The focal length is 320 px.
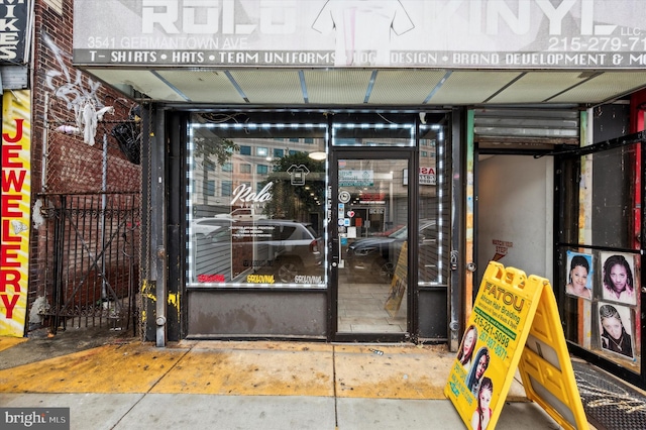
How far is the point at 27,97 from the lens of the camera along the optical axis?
4.57 meters

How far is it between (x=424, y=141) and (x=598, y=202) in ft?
7.79

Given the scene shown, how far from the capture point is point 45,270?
4.72 metres

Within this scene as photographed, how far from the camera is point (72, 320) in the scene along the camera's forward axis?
5.07 metres

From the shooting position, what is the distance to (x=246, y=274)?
457cm

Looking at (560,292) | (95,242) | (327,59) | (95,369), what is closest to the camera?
(327,59)

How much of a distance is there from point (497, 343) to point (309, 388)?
1.88 m

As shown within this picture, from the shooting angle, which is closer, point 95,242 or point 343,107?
point 343,107

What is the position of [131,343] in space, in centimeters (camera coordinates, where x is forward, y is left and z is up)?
(438, 260, -175)

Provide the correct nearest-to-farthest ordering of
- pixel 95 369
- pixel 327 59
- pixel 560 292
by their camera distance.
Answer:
pixel 327 59, pixel 95 369, pixel 560 292

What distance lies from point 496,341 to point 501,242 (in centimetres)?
347

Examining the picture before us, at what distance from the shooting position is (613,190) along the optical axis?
4.12 meters

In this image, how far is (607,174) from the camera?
4.16 metres

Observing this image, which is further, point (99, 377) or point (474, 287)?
point (474, 287)

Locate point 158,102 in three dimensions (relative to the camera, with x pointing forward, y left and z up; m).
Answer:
(4.23, 2.16, 1.48)

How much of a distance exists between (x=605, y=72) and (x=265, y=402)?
15.2 feet

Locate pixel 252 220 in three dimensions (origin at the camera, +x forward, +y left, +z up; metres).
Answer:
(4.61, 1.01, -0.08)

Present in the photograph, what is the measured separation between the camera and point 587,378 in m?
3.63

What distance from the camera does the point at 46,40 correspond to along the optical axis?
4797 mm

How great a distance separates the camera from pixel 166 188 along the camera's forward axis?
172 inches

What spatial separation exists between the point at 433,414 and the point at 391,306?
68.2 inches

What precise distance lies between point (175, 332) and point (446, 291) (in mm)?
3785

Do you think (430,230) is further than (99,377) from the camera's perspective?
Yes
